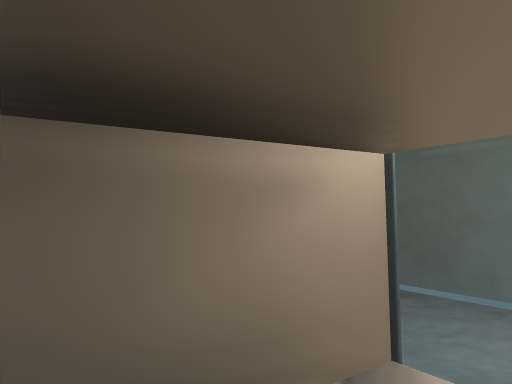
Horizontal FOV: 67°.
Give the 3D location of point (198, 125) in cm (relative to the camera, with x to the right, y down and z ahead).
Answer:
(-5.9, -6.8, 39.2)

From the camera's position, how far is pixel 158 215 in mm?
452

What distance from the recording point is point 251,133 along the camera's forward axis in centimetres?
44.0

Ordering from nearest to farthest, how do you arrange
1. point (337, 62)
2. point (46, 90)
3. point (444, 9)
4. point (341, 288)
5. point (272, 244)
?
point (444, 9) < point (337, 62) < point (46, 90) < point (272, 244) < point (341, 288)

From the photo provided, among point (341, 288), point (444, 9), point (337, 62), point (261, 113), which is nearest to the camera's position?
point (444, 9)

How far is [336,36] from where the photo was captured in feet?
0.636

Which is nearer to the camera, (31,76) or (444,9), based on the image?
(444,9)

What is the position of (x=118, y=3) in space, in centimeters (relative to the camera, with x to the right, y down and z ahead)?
(-5.7, -7.8, 15.9)

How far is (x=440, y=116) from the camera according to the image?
0.374m

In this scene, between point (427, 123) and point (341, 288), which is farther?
point (341, 288)

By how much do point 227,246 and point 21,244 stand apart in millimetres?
232

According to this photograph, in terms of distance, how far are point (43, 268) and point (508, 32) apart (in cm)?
41.9

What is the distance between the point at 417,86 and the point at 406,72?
0.117 feet

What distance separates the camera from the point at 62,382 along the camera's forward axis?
0.387 meters

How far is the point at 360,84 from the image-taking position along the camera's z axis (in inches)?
10.67

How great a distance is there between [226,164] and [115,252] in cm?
17.7

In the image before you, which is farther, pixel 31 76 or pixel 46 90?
pixel 46 90

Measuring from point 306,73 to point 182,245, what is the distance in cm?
29.0

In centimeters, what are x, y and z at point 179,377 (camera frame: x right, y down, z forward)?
(-9.1, 22.2, 45.7)

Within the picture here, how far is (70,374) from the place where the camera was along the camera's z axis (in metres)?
0.391

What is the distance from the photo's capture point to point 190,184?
1.567ft

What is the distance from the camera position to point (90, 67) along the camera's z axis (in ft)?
0.751

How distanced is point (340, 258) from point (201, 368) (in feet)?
0.905
